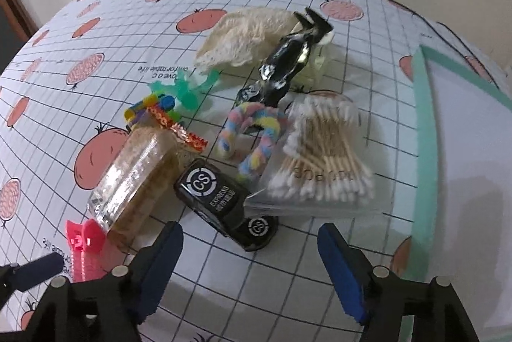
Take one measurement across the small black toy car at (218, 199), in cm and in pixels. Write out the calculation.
Actual span ≈ 6.9 cm
Edge pixels: (185, 171), (269, 241)
Apparent span = √((269 − 185)² + (241 − 171)²) = 109 px
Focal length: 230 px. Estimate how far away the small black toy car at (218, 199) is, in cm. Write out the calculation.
Distance = focal length × actual span ÷ apparent span = 230 × 6.9 ÷ 109 = 14.6 cm
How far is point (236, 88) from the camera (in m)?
0.21
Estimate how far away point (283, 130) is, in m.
0.15
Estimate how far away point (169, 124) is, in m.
0.15
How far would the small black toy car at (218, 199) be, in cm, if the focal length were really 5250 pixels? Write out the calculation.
Distance = focal length × actual span ÷ apparent span = 5250 × 6.9 ÷ 109 = 332.3 cm
